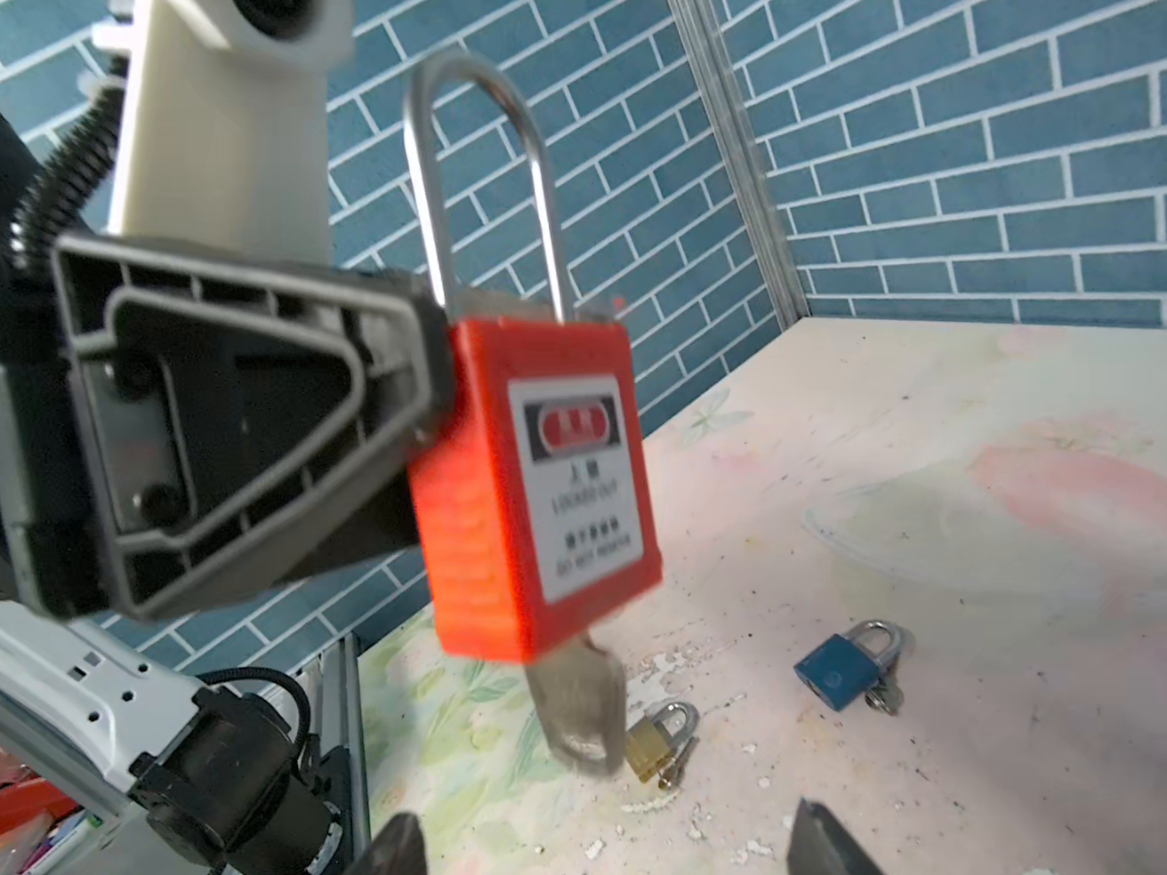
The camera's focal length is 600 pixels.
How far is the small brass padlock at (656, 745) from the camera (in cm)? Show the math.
Actual size ~ 5.6 cm
Opposite edges: (643, 781), (674, 700)
Size in the image = sqrt((674 - 643)**2 + (781 - 700)**2) = 87 px
Distance = focal length * actual size / size in the image = 600 * 5.6 / 87 = 38.6 cm
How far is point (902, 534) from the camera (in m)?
0.437
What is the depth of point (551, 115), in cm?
69.2
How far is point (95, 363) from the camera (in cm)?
10.5
